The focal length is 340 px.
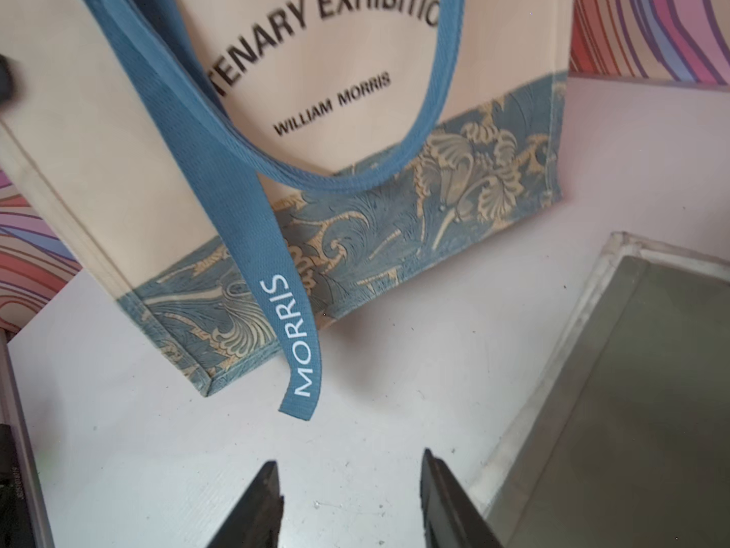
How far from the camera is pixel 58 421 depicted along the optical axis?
397mm

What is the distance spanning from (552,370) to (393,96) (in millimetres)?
217

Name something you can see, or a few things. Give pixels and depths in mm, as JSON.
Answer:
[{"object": "blue strap printed MORRIS", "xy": [296, 338], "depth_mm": 235}]

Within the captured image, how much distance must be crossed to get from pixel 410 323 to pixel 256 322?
5.70 inches

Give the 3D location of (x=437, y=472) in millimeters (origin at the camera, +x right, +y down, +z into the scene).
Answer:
(18, 47, 85)

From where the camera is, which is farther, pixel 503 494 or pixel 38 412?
pixel 38 412

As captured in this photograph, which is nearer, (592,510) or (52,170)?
(52,170)

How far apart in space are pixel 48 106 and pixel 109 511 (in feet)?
1.126

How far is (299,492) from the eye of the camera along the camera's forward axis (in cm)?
27.3

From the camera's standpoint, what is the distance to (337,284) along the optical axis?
257 millimetres

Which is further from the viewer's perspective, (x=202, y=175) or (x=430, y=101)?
(x=430, y=101)

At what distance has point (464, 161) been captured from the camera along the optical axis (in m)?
0.247

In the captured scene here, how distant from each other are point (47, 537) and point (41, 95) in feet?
1.312

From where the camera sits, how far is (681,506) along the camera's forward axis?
0.176m

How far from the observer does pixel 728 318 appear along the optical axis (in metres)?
0.195

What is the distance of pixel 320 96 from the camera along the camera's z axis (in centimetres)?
19.3

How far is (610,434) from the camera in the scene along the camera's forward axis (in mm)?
200

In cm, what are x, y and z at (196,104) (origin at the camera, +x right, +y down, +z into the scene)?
(-7.9, -7.4, 16.1)
